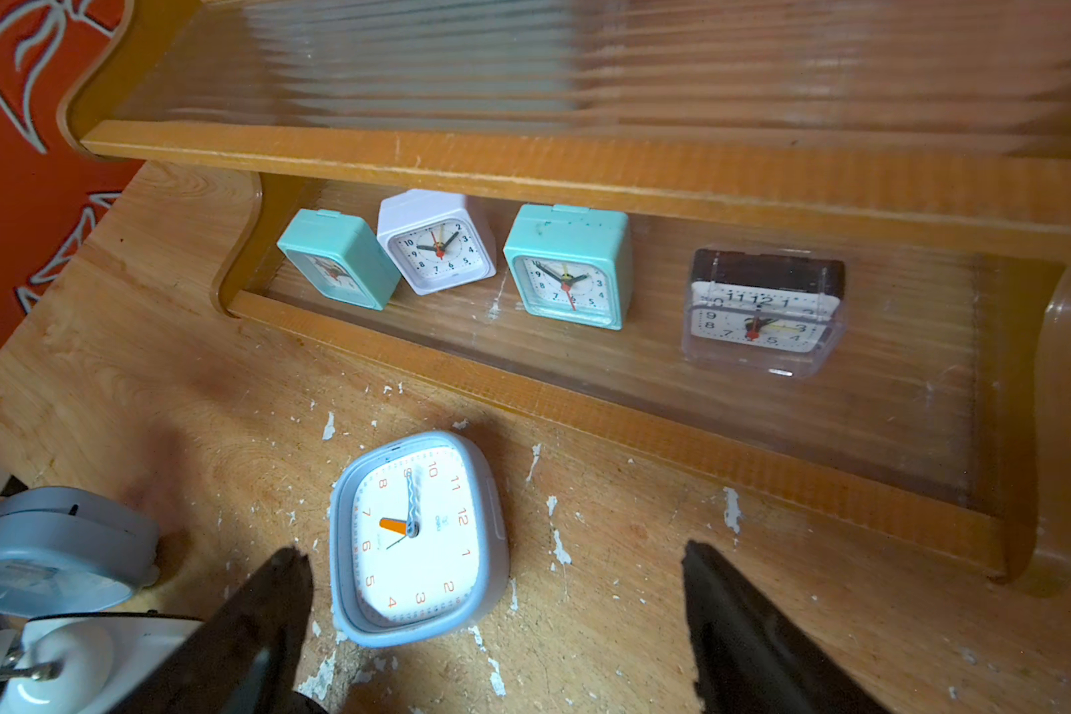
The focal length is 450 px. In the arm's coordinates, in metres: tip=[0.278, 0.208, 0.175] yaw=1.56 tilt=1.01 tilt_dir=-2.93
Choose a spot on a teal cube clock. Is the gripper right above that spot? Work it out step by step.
Teal cube clock: at (326, 243)
Going straight down, the gripper lands at: (598, 581)
Gap right in the image ≈ -0.142 m
Gap up in the image ≈ 0.173 m
Image right, in the arm's axes = (cos(yaw), sin(yaw)) = (cos(1.56), sin(1.56)) = (0.011, 1.000)
Image up, in the arm's axes = (-sin(yaw), cos(yaw)) = (-1.000, 0.011)
Move = gap right × image right + gap up × image up = -0.142 × (0.011, 1.000) + 0.173 × (-1.000, 0.011) = (-0.175, -0.140) m
Goal = tip + move = (0.278, 0.208) + (-0.175, -0.140) = (0.103, 0.068) m
Length of the move = √((-0.175)² + (-0.140)²) = 0.224 m
Lined up (within 0.02 m)? 0.224 ≥ 0.02, so no
